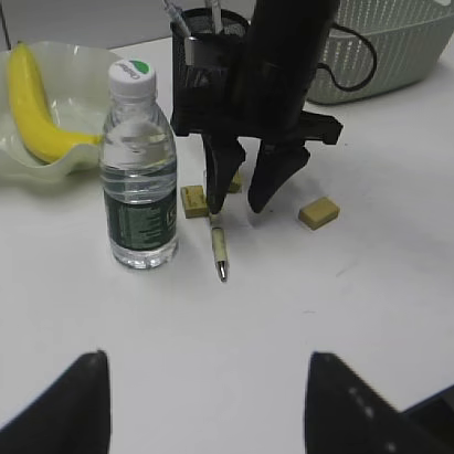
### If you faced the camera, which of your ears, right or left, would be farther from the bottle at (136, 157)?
left

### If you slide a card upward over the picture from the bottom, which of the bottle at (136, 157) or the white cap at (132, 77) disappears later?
the white cap

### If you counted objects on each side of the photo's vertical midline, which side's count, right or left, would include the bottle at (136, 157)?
left

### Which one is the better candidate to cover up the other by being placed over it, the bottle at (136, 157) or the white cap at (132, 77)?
the bottle

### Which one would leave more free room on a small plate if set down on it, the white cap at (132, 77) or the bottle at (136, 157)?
the white cap

